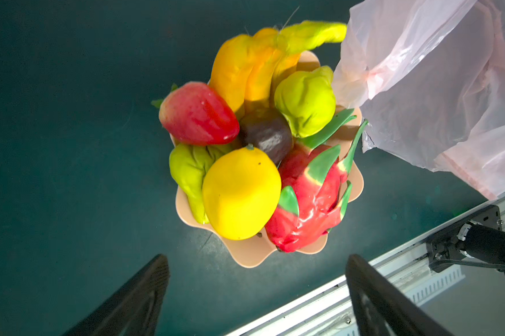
What's the remaining forward stroke to the smooth yellow lemon in metres? Number only.
0.063

Do I correct left or right to get aligned with the smooth yellow lemon?
left

